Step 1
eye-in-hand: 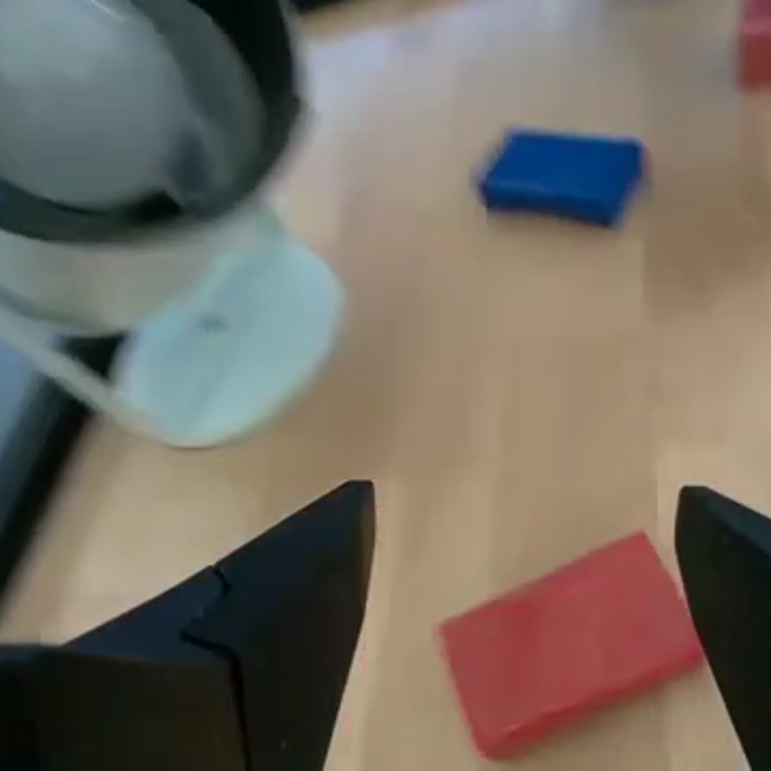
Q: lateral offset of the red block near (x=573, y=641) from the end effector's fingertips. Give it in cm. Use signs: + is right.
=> 1.8
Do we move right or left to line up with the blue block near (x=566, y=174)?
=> right
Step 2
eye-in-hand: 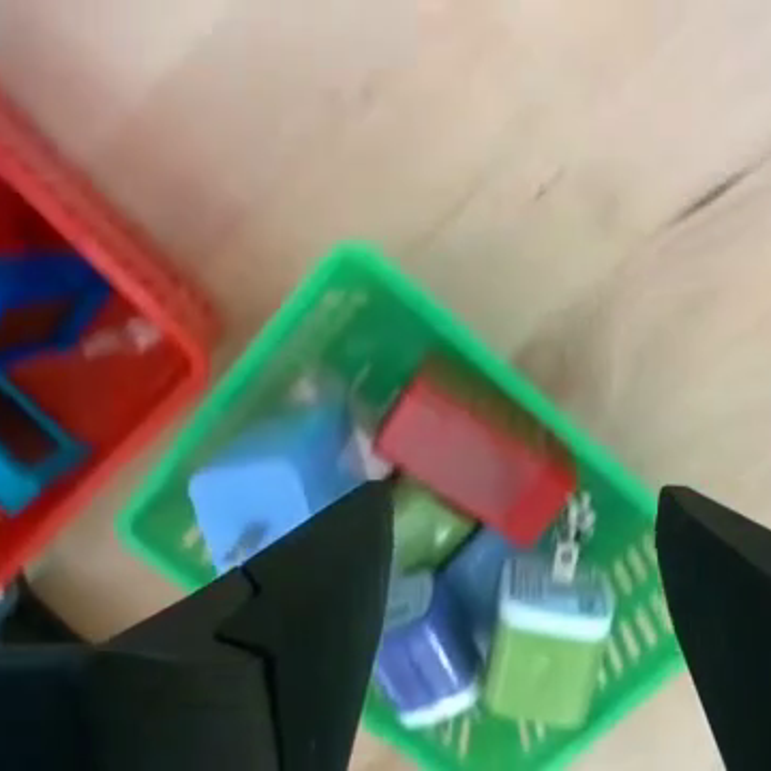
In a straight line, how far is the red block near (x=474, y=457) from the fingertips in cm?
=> 8.7
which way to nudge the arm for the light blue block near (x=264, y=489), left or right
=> left
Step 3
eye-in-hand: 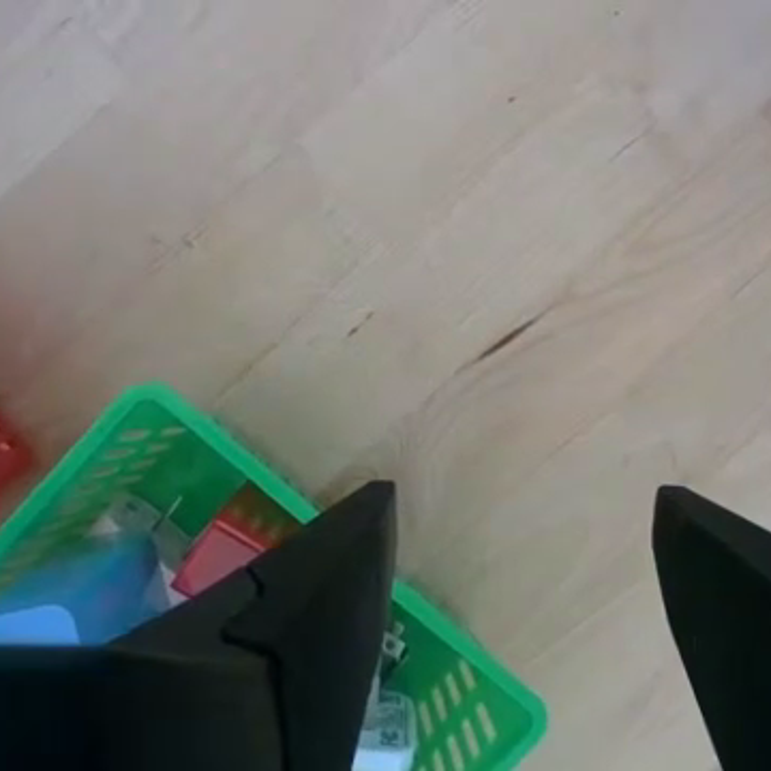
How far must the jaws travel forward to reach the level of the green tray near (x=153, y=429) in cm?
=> 9.0
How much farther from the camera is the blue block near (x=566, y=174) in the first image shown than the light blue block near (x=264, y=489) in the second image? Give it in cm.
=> 11.2
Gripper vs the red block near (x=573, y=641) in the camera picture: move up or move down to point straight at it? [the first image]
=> down
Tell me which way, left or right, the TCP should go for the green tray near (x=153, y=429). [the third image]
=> left
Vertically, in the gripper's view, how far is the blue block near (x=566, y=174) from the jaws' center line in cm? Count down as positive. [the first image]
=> -4.3
